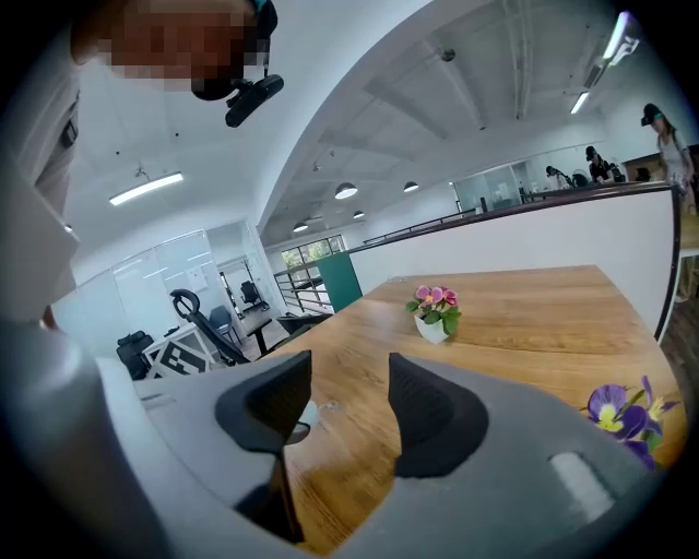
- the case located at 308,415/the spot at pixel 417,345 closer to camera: case located at 308,415
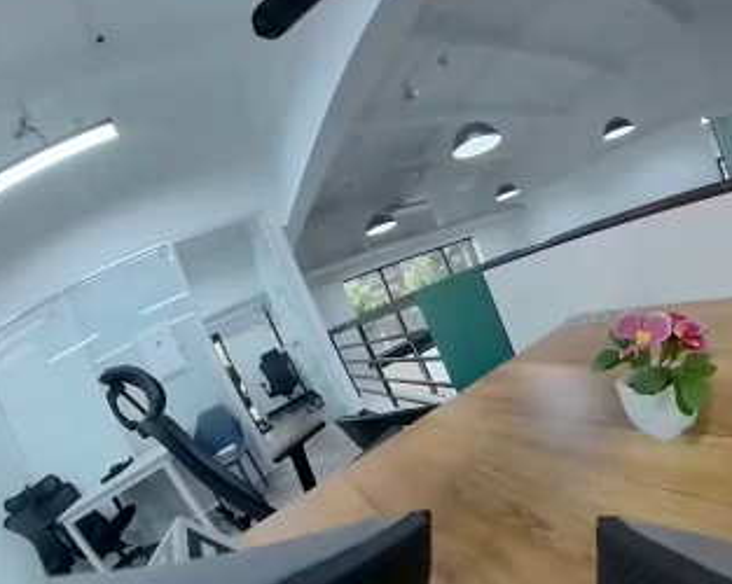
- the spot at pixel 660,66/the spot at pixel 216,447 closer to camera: spot at pixel 216,447
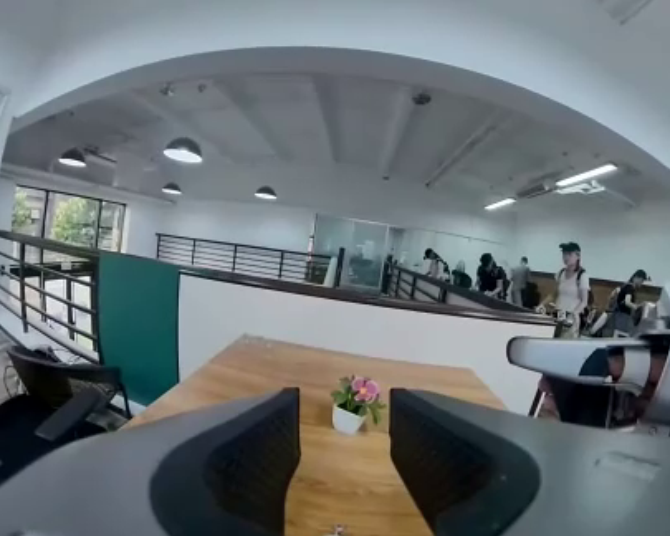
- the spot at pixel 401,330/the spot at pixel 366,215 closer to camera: spot at pixel 401,330
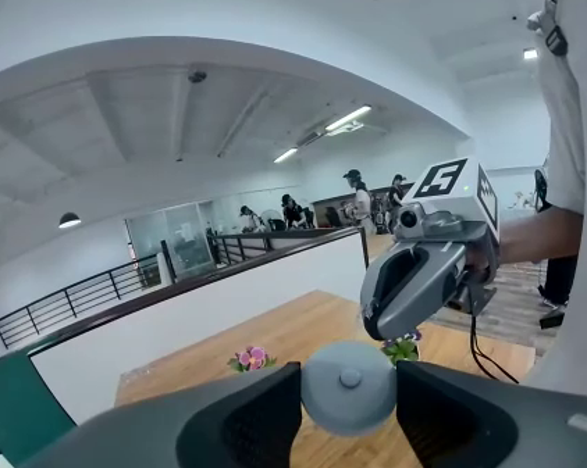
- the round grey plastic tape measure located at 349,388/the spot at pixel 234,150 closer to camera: round grey plastic tape measure located at 349,388
